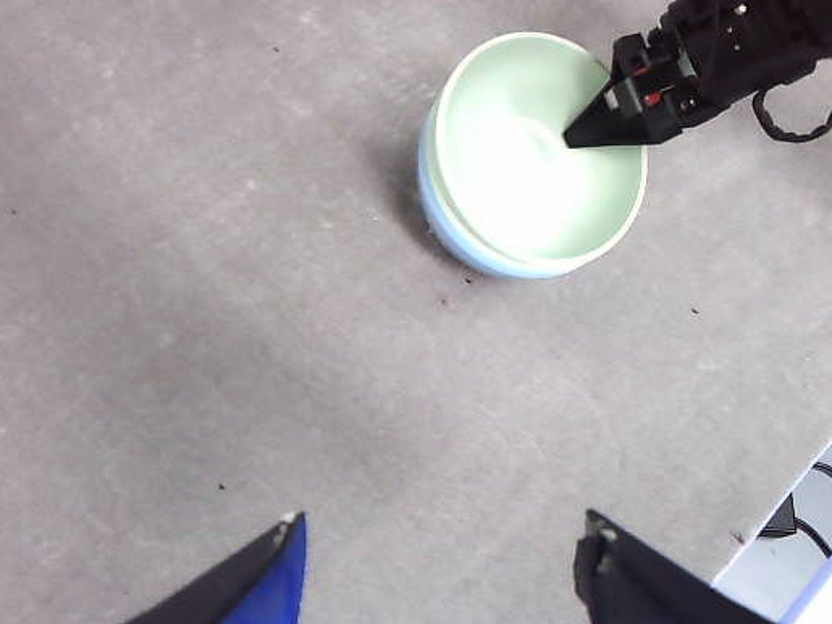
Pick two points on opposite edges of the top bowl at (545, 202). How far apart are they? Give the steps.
Physical span: about 14.5 cm
Edges: (478, 49), (585, 263)
Span in the image = sqrt((585 - 478)^2 + (263 - 49)^2) = 239 px
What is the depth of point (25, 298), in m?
0.480
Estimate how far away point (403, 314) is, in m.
0.506
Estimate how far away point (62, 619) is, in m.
0.416
